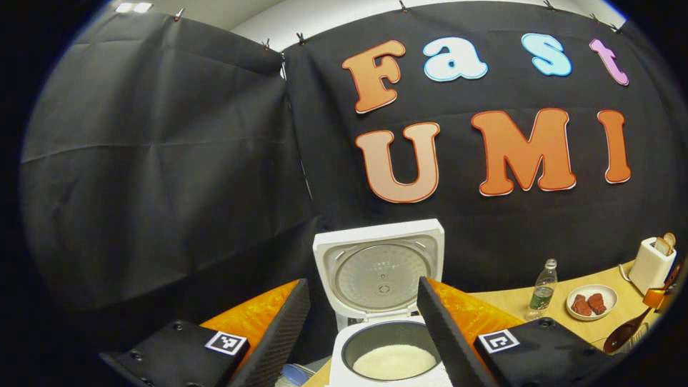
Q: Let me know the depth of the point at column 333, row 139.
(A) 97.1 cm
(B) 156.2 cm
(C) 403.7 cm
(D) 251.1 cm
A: A
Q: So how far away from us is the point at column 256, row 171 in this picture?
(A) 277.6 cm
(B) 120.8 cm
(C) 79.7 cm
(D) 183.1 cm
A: C
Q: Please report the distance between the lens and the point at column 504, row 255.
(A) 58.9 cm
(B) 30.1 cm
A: A
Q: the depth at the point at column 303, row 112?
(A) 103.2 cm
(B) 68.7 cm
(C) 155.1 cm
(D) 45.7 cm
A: A
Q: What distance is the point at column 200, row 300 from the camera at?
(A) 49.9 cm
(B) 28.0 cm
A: A
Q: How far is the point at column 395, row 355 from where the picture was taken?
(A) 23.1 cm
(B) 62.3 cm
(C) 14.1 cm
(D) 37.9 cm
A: D
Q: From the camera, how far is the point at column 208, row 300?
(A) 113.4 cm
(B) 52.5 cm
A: B
